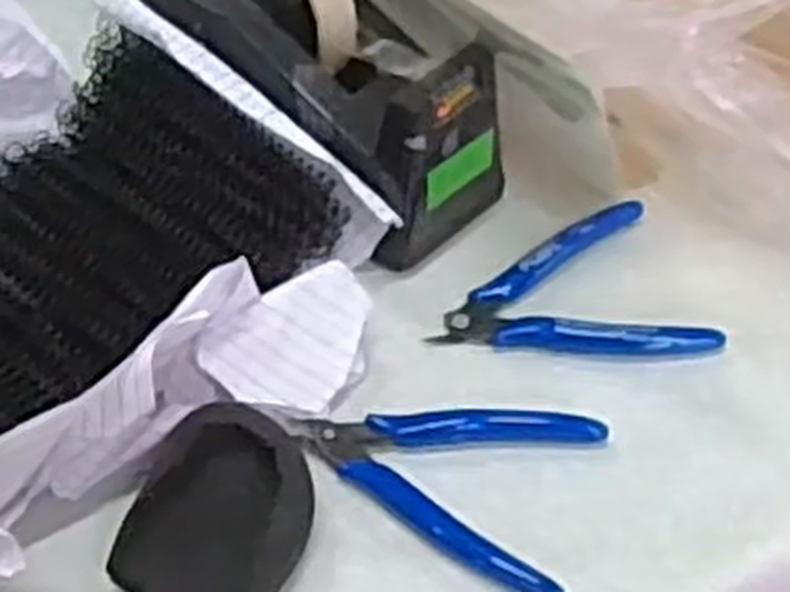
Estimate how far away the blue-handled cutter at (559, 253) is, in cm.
56.4
